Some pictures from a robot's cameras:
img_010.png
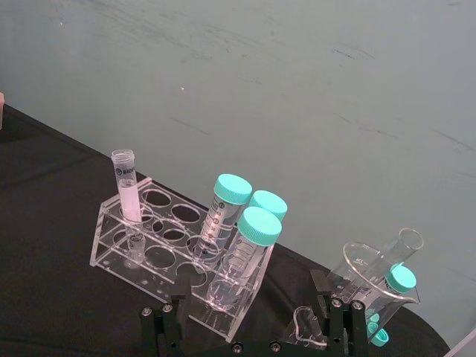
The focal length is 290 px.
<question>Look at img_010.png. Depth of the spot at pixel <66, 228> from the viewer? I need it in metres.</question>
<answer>0.311</answer>
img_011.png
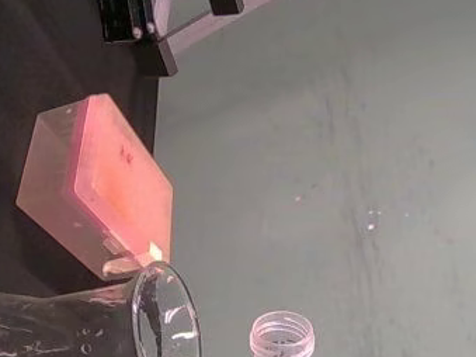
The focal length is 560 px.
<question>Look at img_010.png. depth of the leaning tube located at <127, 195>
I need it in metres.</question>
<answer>0.252</answer>
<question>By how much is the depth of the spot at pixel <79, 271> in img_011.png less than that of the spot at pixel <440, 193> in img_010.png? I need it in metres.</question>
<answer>0.266</answer>
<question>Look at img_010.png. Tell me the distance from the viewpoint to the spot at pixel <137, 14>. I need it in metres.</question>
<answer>0.724</answer>
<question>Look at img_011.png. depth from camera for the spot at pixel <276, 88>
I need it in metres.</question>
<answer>1.053</answer>
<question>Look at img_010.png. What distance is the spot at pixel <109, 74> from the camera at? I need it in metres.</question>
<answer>0.800</answer>
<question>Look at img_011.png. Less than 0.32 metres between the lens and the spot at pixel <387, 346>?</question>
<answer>No.</answer>
